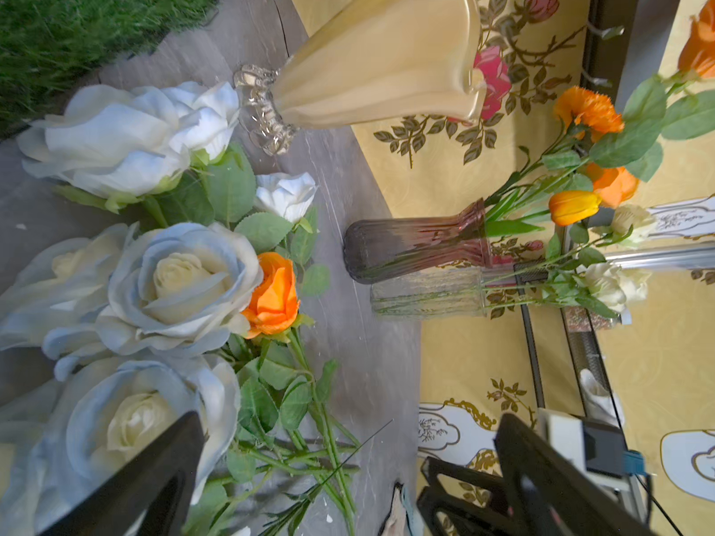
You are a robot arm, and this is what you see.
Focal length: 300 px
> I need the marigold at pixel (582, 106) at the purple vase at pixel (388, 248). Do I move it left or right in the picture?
left
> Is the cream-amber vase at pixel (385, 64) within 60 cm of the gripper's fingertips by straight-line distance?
yes
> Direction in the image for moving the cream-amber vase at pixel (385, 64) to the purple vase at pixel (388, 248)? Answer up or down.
down
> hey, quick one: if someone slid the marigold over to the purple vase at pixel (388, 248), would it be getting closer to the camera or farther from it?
farther
